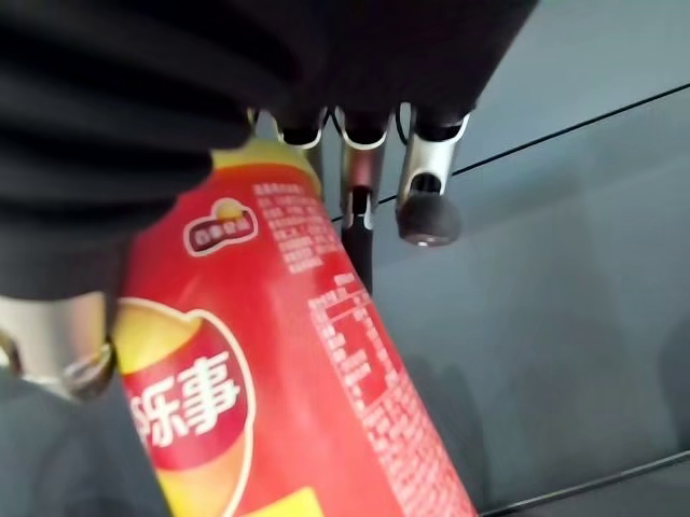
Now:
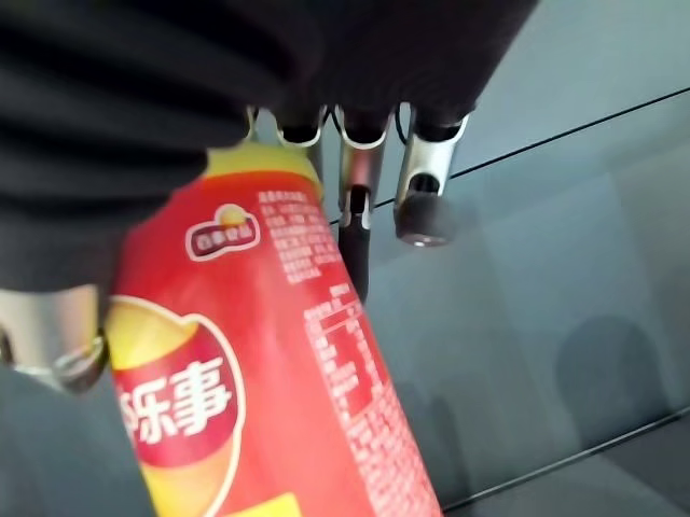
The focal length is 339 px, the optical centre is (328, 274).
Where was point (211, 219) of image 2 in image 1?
moved
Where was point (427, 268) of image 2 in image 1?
[499, 249]
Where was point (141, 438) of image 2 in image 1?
moved
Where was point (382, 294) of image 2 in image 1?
[447, 276]
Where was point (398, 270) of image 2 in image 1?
[466, 251]
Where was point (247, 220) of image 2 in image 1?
moved
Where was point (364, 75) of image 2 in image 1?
on the gripper
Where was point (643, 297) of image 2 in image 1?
out of view
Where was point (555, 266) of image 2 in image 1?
[649, 248]
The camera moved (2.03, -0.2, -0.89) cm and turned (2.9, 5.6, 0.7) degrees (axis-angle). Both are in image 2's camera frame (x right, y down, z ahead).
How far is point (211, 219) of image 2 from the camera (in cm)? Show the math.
Match in image 1: it moved, so can't triangulate
Depth by eye ~ 7.6 cm
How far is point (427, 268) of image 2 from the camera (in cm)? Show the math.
Match in image 1: (499, 249)
Lens distortion: small
Corrected for the turn = (499, 249) rotated by (-2.9, -5.6, -0.7) degrees = (459, 265)
Parallax in x = 459 - 427 = 32 px
Pixels from centre = 459 - 328 = 131 px
Depth = (focal length * move right - pixels from centre * move ahead) / parallax = (339 * 2.03 - 131 * (-0.89)) / 32 = (688.17 - (-116.59)) / 32 = 804.76 / 32 = 25.1 cm
